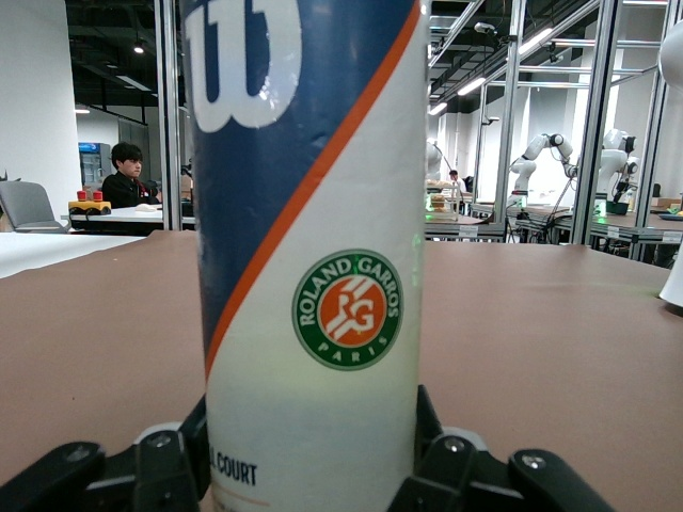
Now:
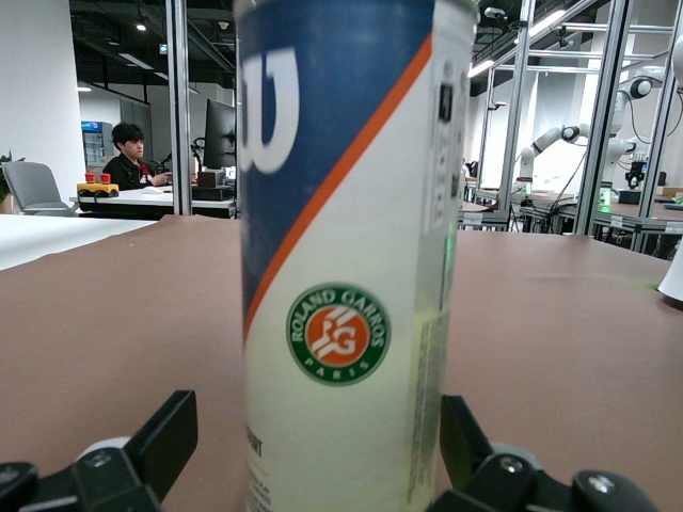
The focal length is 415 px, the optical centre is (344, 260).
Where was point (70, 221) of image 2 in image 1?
[57, 237]
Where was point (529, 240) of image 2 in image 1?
[525, 250]
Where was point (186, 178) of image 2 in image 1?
[176, 193]
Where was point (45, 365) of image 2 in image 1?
out of view
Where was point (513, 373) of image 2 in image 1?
[509, 386]
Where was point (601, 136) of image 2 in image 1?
[594, 145]
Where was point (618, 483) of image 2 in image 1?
on the gripper
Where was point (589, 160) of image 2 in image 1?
[583, 169]
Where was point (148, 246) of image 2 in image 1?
[133, 261]
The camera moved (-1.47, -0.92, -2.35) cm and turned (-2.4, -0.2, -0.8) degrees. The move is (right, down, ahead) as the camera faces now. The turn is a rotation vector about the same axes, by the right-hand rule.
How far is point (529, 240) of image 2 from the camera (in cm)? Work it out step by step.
Same point in image 1: (525, 250)
Lens distortion: small
Corrected for the turn = (525, 250) rotated by (2.4, 0.2, 0.8) degrees = (527, 235)
Disparity in y = 235 − 240 = -5 px, too small to triangulate
Depth by eye ≈ 107.3 cm
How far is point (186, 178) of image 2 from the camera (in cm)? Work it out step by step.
Same point in image 1: (176, 193)
Lens distortion: small
Corrected for the turn = (176, 193) rotated by (2.4, 0.2, 0.8) degrees = (177, 173)
Disparity in x = 177 − 186 = -9 px, too small to triangulate
Depth by eye ≈ 116.1 cm
